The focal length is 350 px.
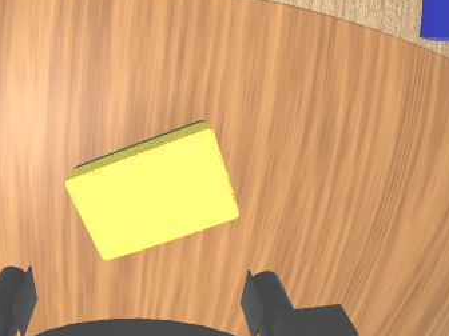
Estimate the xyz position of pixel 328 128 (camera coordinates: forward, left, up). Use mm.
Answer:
(283, -87, 32)

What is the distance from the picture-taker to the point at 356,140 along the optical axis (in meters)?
0.292

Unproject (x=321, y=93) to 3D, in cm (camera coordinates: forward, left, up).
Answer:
(27.2, -7.9, 5.8)

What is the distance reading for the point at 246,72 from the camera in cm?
25.5

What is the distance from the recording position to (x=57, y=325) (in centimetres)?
29.7

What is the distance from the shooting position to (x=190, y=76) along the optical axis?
0.812 feet

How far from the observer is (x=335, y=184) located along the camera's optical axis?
0.301 m

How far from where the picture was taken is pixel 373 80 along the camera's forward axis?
277mm

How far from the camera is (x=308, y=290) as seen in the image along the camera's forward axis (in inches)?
13.27

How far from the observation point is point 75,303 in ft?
0.957

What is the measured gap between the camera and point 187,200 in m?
0.241

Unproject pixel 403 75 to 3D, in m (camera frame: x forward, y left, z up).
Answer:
(0.282, -0.165, 0.081)
